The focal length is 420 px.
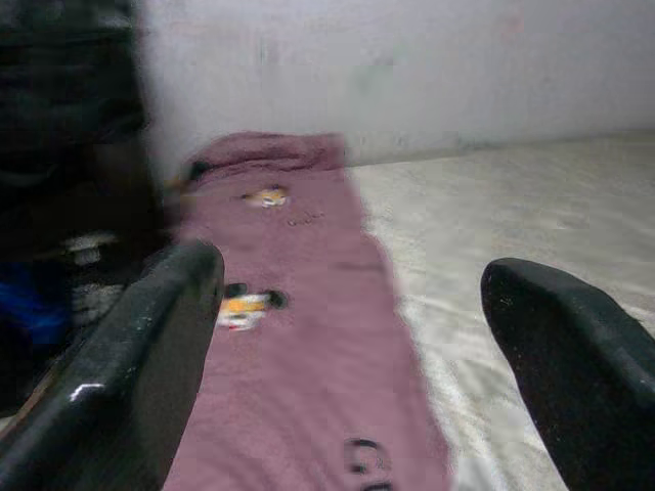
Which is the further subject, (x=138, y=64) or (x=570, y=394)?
(x=138, y=64)

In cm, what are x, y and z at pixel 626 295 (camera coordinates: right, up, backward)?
(50.9, -8.8, -71.2)

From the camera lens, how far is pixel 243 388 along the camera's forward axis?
0.57 meters

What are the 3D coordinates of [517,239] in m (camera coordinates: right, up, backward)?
(0.400, 0.009, -0.889)

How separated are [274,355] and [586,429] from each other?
0.59 m

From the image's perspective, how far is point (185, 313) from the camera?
0.08m

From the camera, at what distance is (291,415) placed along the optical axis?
52.4 centimetres

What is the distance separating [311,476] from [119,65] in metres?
0.89

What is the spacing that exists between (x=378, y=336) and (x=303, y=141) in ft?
2.57

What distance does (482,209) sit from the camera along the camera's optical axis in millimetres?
1027

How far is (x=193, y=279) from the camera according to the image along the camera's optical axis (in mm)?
81

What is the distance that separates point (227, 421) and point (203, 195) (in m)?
0.76

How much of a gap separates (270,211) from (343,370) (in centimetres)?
55.6

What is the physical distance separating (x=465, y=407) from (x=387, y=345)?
132 millimetres

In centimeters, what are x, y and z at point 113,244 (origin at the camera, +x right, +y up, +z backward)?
(-54.9, -0.2, -104.5)

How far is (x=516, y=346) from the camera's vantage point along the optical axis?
88mm

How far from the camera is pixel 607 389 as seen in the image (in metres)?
0.06

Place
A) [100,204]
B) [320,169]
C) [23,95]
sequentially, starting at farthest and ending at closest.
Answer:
[320,169] → [100,204] → [23,95]

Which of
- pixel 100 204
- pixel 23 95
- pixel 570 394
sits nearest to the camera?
pixel 570 394

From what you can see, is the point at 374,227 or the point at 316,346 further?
the point at 374,227

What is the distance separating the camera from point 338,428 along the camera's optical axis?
1.639 feet

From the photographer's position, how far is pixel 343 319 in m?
0.67

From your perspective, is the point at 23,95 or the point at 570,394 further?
the point at 23,95
